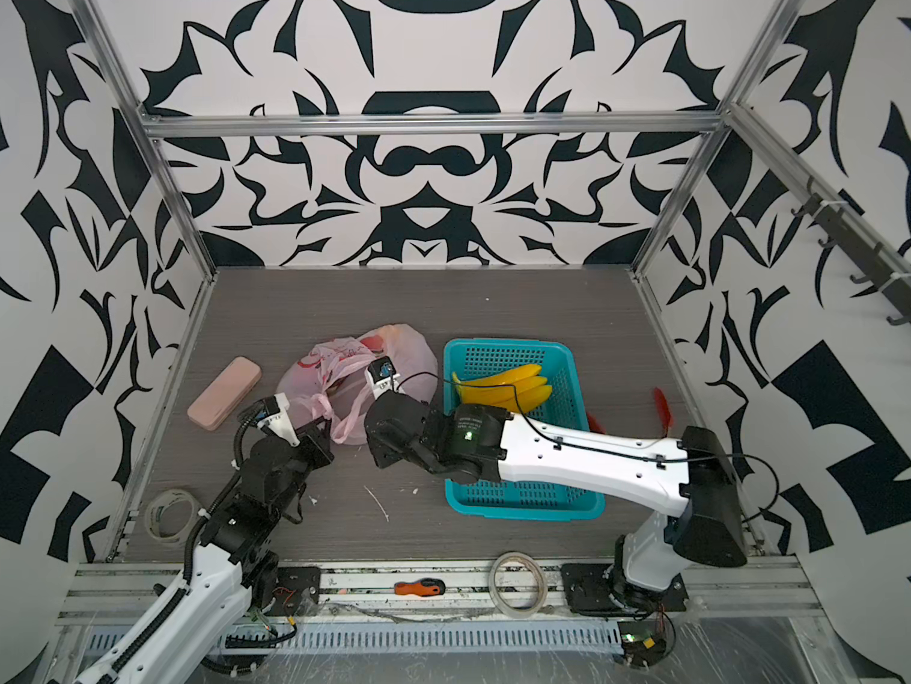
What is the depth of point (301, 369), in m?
0.941
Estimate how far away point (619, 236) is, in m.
1.214
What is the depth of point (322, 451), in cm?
72.4
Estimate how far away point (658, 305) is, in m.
1.226
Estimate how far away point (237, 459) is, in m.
0.608
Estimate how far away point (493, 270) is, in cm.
127.6
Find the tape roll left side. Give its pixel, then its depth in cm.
(161, 499), 81.4 cm
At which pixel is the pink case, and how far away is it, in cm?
(213, 406), 94.4 cm
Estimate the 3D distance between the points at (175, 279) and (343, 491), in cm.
65.6
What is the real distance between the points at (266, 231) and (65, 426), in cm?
63.2
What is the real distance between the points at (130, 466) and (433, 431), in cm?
74.7
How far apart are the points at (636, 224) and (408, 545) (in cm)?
95.4
